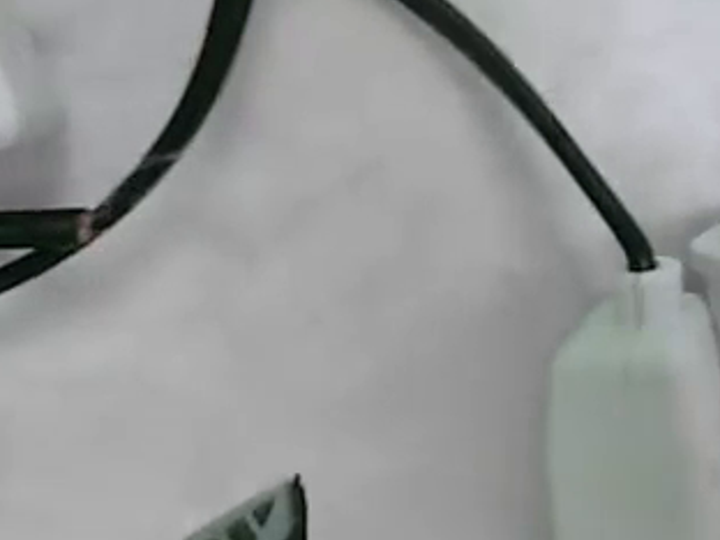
- Of the spot at <490, 294> and the spot at <5, 51>, which one is farther from the camera?
[A] the spot at <5, 51>
[B] the spot at <490, 294>
- B
- What is the depth value of the spot at <185, 335>?
[A] 9 in
[B] 6 in
- B
- How far does the white connector block near <633, 467> lie from the point of view of this shot?
[A] 51 in
[B] 6 in
[C] 12 in
[D] 24 in
- B
